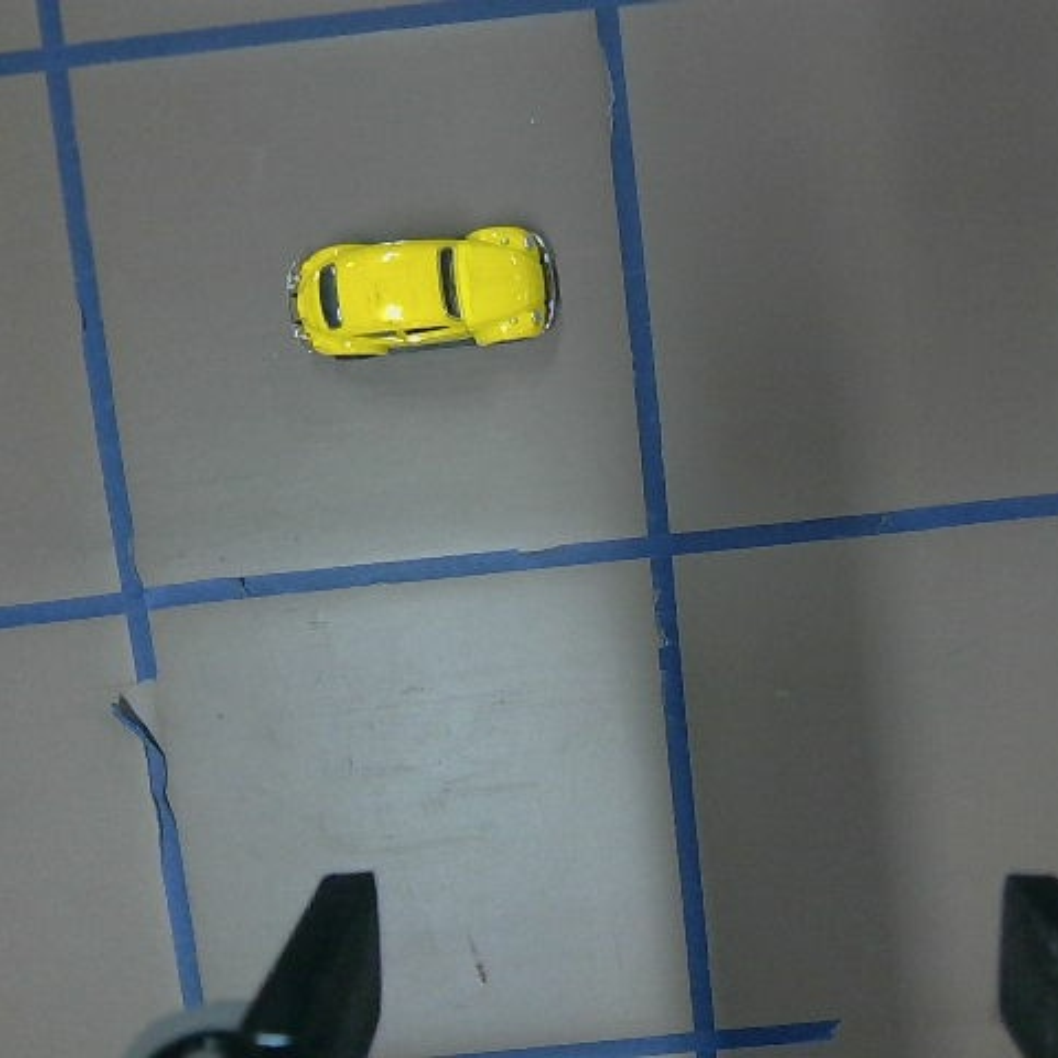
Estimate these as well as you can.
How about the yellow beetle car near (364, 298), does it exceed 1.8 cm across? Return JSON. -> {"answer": true}
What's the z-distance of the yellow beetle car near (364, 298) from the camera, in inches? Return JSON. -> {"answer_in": 16.7}
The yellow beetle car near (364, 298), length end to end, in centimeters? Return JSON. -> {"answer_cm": 11.5}
